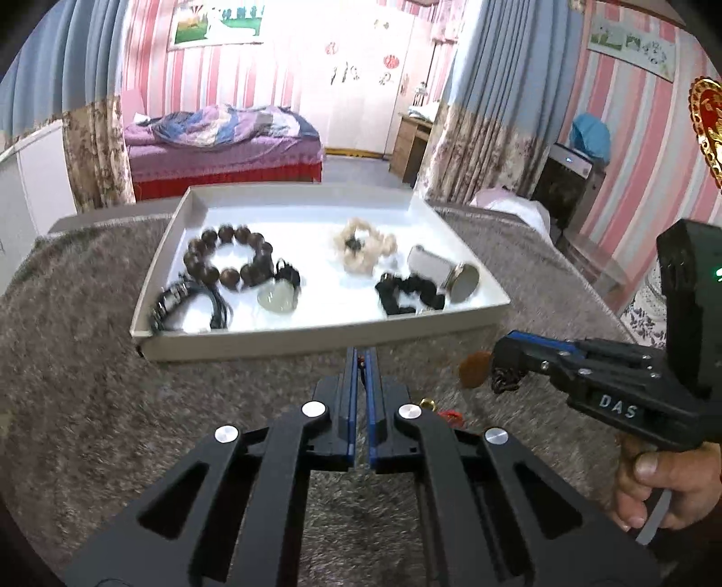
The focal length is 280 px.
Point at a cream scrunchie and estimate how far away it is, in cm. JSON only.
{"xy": [357, 262], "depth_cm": 28.2}
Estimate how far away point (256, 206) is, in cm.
34.6
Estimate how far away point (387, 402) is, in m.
0.088
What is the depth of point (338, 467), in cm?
6.7
